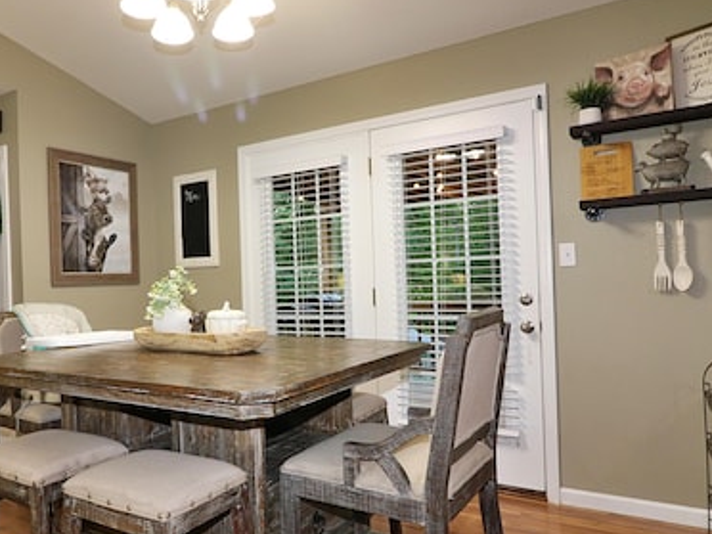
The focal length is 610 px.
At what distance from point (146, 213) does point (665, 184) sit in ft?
10.6

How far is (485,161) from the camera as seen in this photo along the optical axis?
10.9ft

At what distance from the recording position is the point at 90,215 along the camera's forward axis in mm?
3916

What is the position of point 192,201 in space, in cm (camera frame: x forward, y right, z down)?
(423, -118, -47)

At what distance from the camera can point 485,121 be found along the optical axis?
131 inches

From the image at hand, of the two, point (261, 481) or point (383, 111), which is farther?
point (383, 111)

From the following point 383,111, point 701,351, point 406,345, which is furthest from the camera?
point 383,111

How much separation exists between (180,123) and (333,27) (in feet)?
5.02

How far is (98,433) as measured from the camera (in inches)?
87.3

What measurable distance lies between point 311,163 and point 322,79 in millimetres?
511

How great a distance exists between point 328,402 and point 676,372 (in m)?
1.66

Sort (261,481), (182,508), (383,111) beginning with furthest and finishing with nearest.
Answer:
1. (383,111)
2. (261,481)
3. (182,508)

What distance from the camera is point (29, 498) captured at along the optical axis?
157 centimetres

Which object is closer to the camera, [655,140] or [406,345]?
[406,345]

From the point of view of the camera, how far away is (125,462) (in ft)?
5.22

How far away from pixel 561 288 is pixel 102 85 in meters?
3.13

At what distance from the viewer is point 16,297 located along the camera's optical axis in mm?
3504

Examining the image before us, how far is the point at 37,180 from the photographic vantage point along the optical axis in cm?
358

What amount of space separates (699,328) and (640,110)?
3.25ft

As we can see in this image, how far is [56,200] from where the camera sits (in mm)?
3674

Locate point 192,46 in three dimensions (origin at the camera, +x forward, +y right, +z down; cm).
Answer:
(350, -97, -129)

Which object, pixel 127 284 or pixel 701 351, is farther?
pixel 127 284

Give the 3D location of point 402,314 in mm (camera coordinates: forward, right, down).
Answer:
(3518, 248, 275)
